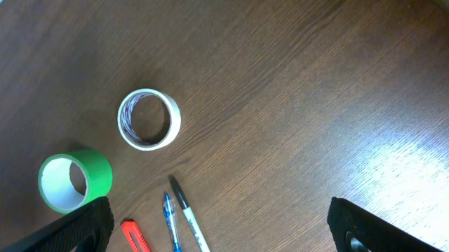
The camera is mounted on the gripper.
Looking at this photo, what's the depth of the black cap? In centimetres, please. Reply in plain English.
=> Close to 34 centimetres.
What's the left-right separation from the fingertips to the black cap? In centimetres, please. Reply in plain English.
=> Maybe 7 centimetres left.
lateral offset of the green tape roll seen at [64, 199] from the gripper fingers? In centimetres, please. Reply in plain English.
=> Just about 25 centimetres left.
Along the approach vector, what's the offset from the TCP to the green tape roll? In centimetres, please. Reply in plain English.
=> About 20 centimetres along the axis.
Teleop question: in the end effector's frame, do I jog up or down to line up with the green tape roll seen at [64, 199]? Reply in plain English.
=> It's down in the gripper's frame.
